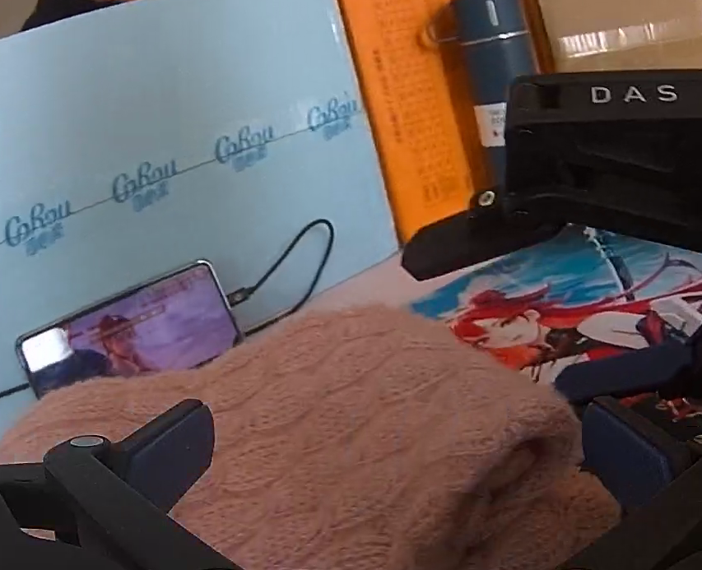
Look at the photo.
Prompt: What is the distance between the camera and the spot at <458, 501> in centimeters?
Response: 14.3 cm

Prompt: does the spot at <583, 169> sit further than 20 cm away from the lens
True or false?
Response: false

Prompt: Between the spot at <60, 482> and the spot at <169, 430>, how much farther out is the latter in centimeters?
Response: 3.5 cm

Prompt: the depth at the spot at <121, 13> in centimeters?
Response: 40.5 cm

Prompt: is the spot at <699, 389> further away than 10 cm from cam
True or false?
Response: true

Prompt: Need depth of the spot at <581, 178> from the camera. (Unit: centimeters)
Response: 14.3 cm

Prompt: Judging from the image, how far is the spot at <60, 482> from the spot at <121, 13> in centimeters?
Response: 41.6 cm

